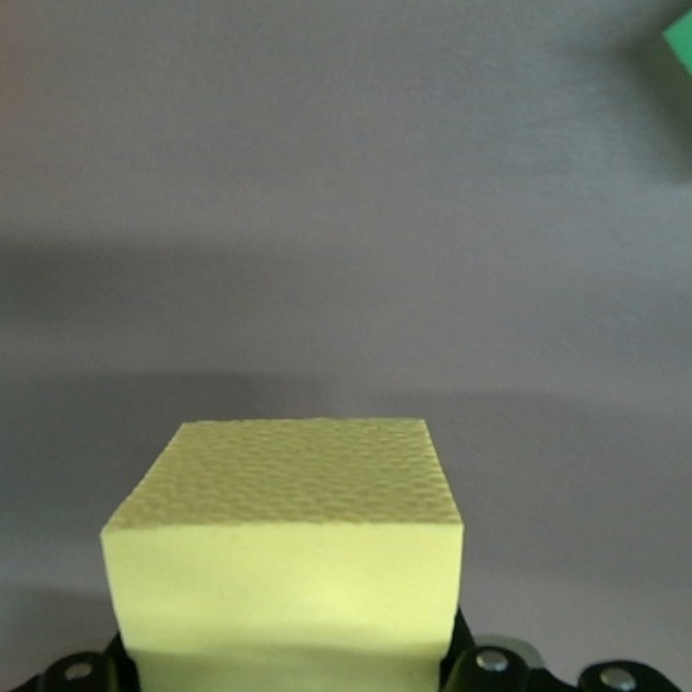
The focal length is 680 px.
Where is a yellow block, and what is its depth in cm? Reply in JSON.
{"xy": [285, 551], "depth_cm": 11.3}
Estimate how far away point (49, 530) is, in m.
0.28
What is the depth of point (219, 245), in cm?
25.1
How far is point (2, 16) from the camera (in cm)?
24.0
